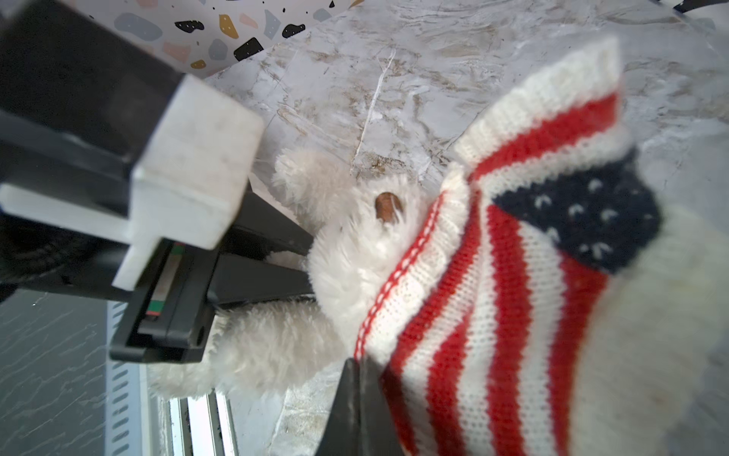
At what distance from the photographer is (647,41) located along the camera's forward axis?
342 millimetres

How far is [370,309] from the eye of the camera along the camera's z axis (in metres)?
0.092

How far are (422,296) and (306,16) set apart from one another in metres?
0.619

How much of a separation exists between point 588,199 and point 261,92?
0.469 m

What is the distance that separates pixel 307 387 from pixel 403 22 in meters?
0.524

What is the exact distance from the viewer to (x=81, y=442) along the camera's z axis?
0.254 metres

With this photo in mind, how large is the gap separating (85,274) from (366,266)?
12.6 cm

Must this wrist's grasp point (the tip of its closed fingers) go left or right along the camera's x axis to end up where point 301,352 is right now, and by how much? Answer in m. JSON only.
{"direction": "left", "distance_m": 0.029}

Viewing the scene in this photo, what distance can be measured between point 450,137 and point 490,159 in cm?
27.8

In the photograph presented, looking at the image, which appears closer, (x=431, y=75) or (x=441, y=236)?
(x=441, y=236)

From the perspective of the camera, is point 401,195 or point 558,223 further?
point 401,195

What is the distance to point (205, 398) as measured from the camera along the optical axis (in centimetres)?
25.5

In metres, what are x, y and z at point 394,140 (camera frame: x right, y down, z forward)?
(0.047, -0.106, 0.343)

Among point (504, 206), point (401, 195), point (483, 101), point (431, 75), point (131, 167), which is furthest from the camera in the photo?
point (431, 75)

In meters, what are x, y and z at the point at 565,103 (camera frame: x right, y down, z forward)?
(0.051, -0.028, 0.063)

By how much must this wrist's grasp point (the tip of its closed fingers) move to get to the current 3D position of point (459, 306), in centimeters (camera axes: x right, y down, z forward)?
(3.2, -2.7, -1.5)

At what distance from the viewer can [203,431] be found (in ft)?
0.800

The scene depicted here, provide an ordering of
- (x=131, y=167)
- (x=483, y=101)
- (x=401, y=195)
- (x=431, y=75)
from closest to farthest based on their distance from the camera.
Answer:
(x=131, y=167), (x=401, y=195), (x=483, y=101), (x=431, y=75)

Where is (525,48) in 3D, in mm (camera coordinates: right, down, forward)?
(241, -239, 370)

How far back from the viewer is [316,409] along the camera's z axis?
0.236m

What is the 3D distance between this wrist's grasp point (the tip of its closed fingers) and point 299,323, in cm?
5.2

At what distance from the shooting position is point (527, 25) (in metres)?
0.388

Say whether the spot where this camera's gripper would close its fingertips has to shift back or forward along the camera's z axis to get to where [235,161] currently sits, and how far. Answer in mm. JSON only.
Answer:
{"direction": "back", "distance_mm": 30}

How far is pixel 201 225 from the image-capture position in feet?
0.216

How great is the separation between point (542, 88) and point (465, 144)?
0.024m

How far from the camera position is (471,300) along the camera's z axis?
78mm

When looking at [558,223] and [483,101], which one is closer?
[558,223]
